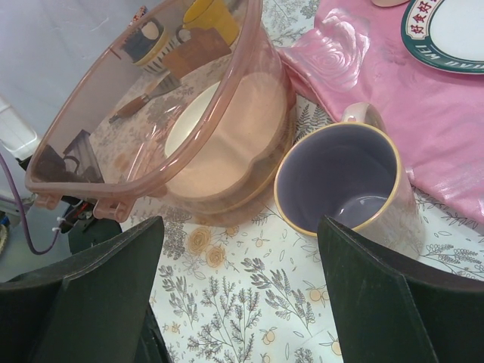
If this photo were mirrored left to right, would the part of the large mint-green plate seen at 442,30 end up on the left half?
a) no
b) yes
b
Does the large mint-green plate seen at 442,30 come after or before the image centre in a left-to-right scan?
a) before
b) after
b
